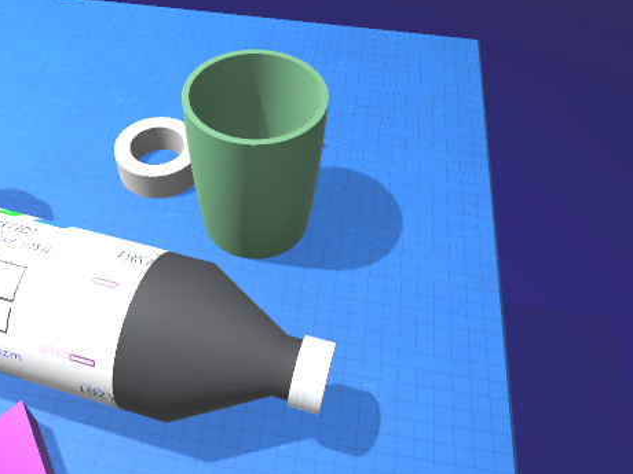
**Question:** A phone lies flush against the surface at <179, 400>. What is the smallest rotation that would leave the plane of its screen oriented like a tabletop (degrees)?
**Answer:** 77

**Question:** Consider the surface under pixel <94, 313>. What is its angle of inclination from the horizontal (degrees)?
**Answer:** 26

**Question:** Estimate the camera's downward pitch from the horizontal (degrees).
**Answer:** 52

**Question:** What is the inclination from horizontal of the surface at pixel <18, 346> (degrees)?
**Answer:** 61

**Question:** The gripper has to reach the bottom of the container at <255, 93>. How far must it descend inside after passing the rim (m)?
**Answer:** 0.087

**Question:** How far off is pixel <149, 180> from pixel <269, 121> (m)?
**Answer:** 0.076

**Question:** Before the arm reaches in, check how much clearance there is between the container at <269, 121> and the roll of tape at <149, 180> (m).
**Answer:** 0.014

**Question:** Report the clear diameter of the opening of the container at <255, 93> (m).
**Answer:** 0.061

